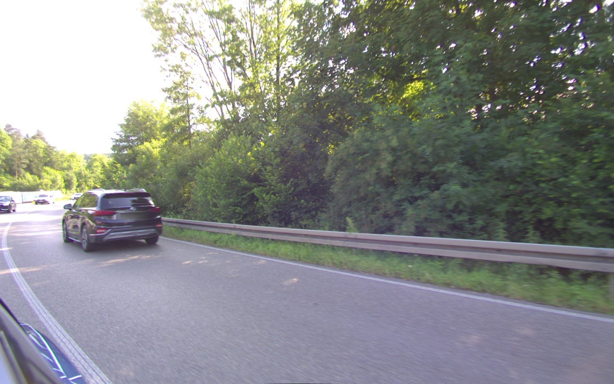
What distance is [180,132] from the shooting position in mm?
26149

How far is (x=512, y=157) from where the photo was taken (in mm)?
6779

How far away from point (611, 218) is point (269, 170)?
8836 millimetres

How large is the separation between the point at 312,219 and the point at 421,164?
435cm

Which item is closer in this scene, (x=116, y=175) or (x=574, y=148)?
(x=574, y=148)

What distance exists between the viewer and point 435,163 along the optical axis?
24.8 feet

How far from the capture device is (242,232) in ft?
30.2

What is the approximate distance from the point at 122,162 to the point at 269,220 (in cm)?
3160

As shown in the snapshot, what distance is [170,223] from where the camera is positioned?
26.0 feet

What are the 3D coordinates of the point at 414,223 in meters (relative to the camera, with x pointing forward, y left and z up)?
(7.26, -2.56, -0.72)

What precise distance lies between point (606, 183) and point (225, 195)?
34.0ft

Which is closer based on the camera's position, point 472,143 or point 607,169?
point 607,169

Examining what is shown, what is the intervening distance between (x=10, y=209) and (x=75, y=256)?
3026 cm

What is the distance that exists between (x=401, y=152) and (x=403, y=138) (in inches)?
13.9

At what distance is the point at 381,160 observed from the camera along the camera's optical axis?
7999mm

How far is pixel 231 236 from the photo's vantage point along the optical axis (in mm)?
9547

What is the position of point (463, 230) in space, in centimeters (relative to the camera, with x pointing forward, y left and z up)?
(724, -366, -87)

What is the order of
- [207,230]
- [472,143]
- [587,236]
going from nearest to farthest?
[587,236] → [472,143] → [207,230]

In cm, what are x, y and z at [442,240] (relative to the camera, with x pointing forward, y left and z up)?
(660, -289, -99)

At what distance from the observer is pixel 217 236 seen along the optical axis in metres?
9.78

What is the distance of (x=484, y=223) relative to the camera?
636cm

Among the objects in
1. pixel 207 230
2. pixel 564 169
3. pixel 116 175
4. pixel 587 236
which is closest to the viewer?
pixel 587 236
